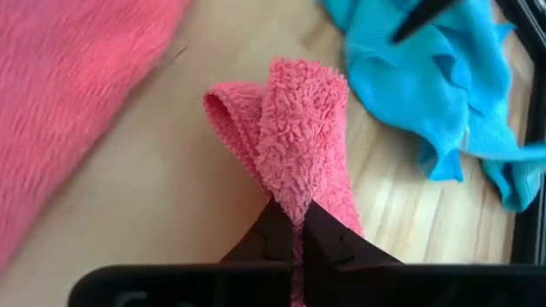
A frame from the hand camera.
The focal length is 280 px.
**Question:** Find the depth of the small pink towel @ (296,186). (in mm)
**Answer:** 89

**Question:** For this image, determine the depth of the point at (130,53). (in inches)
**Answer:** 4.5

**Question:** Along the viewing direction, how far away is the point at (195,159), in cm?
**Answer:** 14.5

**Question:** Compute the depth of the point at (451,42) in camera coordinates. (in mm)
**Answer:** 225

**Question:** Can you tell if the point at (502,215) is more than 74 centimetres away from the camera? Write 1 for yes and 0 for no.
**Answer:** 0

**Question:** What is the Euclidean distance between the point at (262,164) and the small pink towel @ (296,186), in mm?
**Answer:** 13

